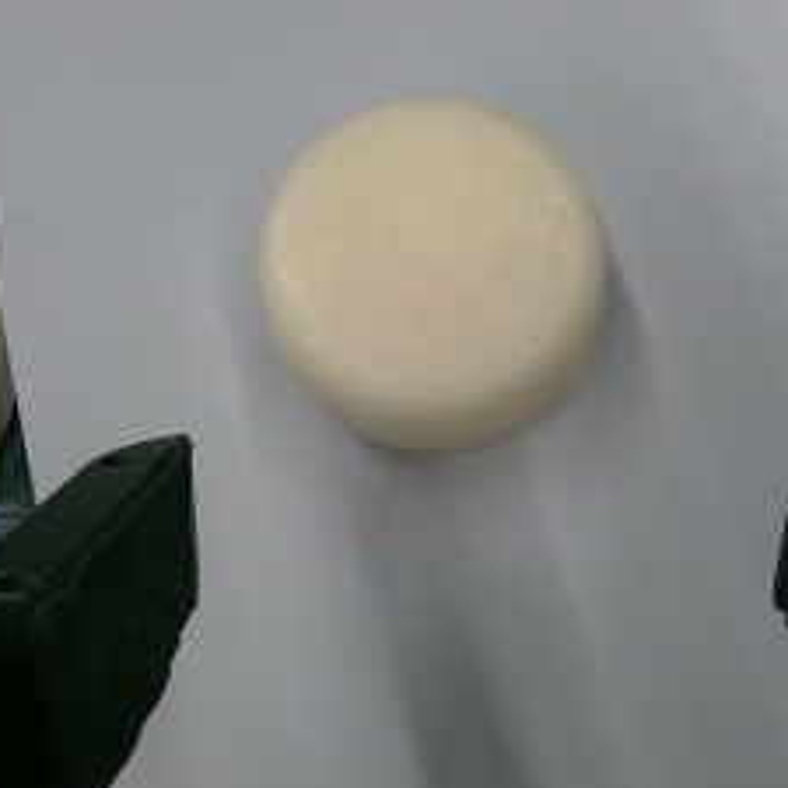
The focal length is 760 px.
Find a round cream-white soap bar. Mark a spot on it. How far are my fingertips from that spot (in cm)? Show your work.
Where the fingertips would meet: pixel (472, 464), depth ≈ 11.2 cm
Round cream-white soap bar: pixel (432, 260), depth ≈ 13.6 cm
Forward = object depth − fingertip depth = 13.6 − 11.2 = 2.4 cm
Right of the fingertips ≈ -0.5 cm
Down from the fingertips ≈ -3.5 cm
Total distance = √(forward² + right² + down²) = √(2.4² + (-0.5)² + (-3.5)²) = 4.3 cm
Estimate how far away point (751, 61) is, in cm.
17.9
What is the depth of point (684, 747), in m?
0.150
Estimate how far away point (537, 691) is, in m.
0.153
